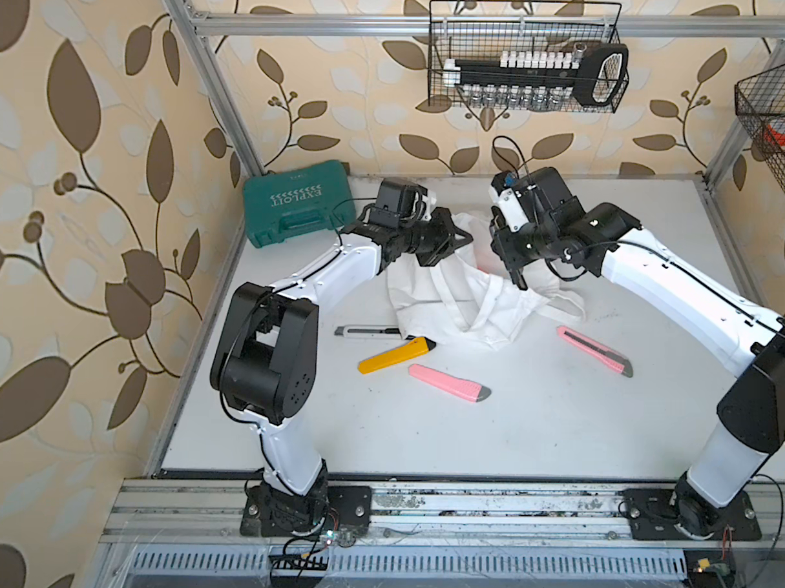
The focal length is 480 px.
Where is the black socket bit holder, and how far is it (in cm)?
(515, 80), 87.3 cm
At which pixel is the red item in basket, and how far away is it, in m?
(777, 131), 0.888 m
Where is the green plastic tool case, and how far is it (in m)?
(308, 199), 1.119 m
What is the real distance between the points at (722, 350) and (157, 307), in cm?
90.7
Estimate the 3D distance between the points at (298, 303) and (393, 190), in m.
0.269
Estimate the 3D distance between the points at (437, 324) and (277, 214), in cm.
46.3
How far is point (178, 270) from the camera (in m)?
0.933
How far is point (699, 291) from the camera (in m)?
0.504
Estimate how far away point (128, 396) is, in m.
0.792
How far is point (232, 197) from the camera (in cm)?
113.4
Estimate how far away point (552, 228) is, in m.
0.609
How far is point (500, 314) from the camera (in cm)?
90.4
